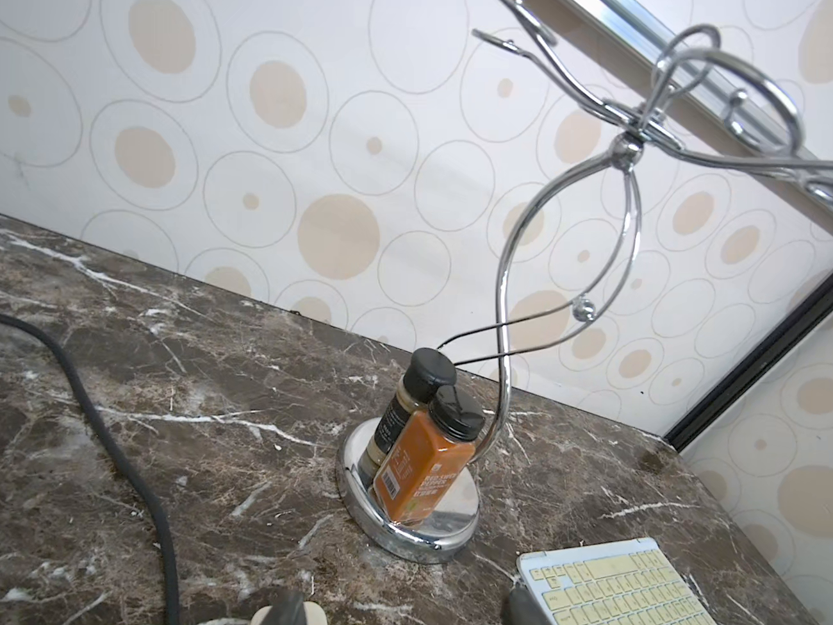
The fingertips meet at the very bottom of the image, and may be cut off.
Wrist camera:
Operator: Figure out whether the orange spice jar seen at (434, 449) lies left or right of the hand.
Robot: Right, no doubt.
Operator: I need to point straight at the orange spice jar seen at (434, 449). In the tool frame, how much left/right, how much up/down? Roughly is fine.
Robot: You'd move 2 centimetres to the right and 10 centimetres down.
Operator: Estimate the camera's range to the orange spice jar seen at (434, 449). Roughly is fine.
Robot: It's 31 centimetres away.
